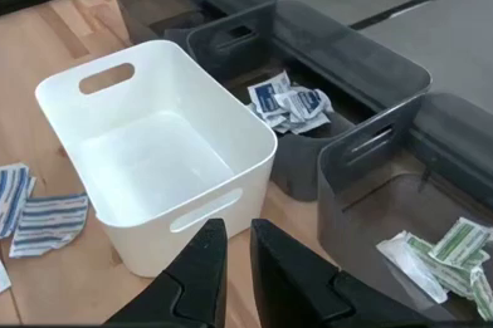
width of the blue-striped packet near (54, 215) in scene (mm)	57
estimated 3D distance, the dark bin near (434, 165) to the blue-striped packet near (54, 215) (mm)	334
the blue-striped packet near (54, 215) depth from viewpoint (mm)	357
